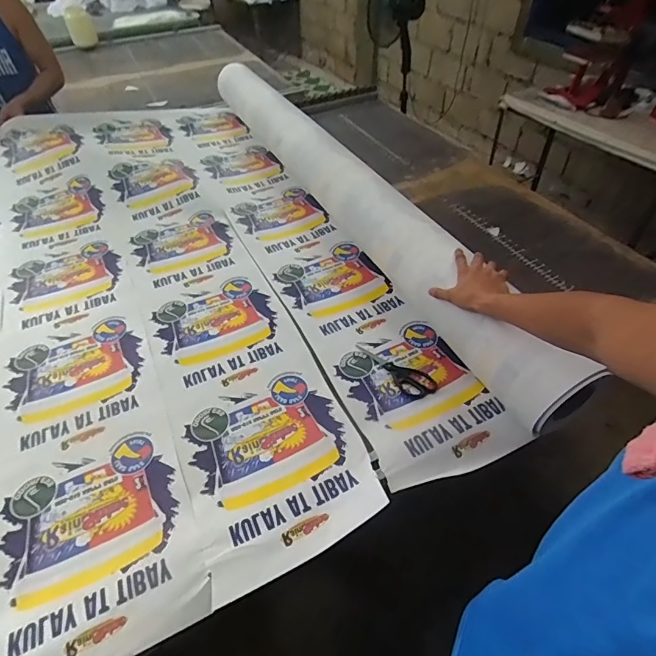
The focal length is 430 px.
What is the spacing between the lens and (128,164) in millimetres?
1515

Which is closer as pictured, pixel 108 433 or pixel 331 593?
pixel 108 433

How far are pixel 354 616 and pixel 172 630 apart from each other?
30.93 inches

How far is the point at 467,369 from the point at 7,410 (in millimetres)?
944

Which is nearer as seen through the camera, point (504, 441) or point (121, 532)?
point (121, 532)

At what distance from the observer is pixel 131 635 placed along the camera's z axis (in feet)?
1.95

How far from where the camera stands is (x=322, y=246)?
121.1cm

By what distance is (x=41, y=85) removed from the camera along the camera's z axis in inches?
70.81

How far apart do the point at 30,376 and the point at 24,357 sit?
2.68 inches

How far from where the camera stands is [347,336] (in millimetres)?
977

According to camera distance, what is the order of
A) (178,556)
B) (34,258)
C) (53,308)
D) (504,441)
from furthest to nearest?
(34,258), (53,308), (504,441), (178,556)

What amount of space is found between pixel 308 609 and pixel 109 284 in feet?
3.52

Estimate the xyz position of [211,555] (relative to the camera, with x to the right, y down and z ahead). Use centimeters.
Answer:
(-17.8, 34.6, 65.2)

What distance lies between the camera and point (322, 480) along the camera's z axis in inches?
28.66

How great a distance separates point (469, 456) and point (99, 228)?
123.6 centimetres

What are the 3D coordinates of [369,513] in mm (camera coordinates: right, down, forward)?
(65, 288, 664)

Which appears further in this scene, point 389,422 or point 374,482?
point 389,422

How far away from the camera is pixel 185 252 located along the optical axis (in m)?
1.23

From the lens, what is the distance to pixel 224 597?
615 millimetres

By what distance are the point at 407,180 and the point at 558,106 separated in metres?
0.85

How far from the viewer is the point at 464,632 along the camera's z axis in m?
0.53

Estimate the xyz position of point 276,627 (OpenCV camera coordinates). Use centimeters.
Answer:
(-14.7, 85.4, 121.8)

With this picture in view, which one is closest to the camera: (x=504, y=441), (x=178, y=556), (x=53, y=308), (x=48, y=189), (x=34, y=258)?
(x=178, y=556)
